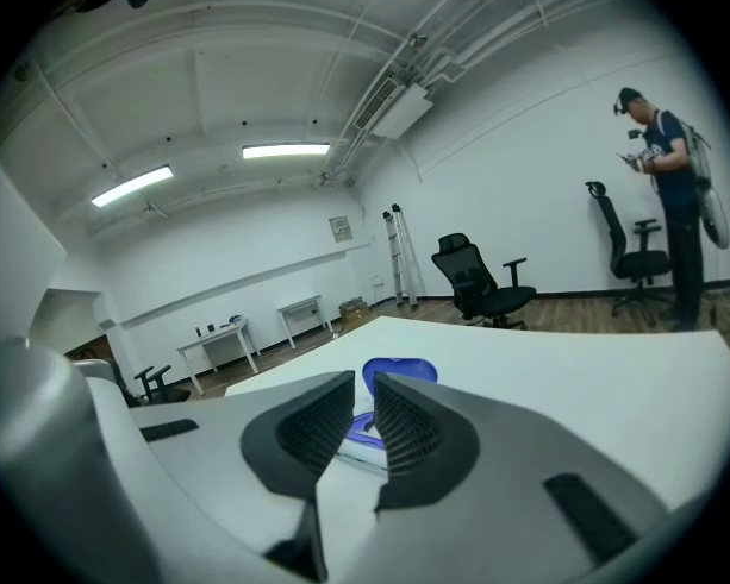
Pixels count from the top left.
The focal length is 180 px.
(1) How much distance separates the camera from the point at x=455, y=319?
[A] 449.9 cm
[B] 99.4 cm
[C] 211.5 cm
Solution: C
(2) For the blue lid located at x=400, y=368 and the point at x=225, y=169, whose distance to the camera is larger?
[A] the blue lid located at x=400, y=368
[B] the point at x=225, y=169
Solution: B
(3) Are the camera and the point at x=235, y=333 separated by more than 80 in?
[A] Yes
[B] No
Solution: A
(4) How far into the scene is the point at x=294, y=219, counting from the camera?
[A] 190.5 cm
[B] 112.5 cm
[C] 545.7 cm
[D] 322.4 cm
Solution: D
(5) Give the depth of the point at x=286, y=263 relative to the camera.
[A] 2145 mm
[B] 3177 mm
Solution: B
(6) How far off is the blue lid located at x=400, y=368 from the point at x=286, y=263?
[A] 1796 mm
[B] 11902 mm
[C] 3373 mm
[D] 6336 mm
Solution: C
